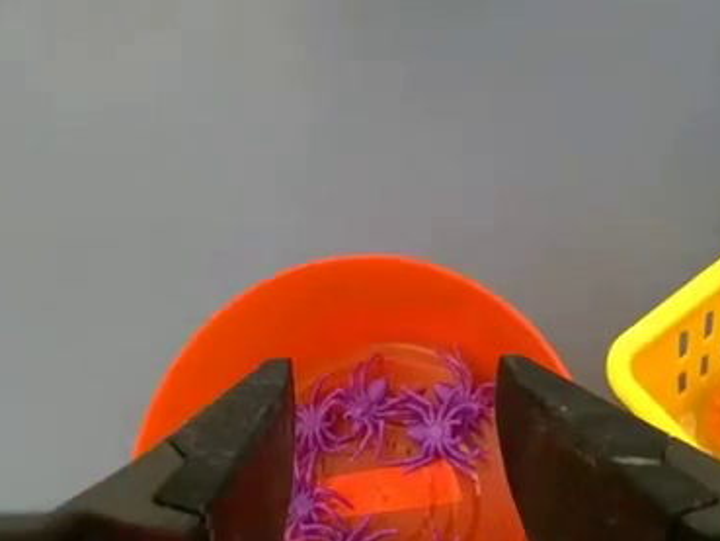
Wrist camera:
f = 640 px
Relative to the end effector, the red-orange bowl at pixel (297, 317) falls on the left.
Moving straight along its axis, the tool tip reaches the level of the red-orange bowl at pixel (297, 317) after 3.0in.
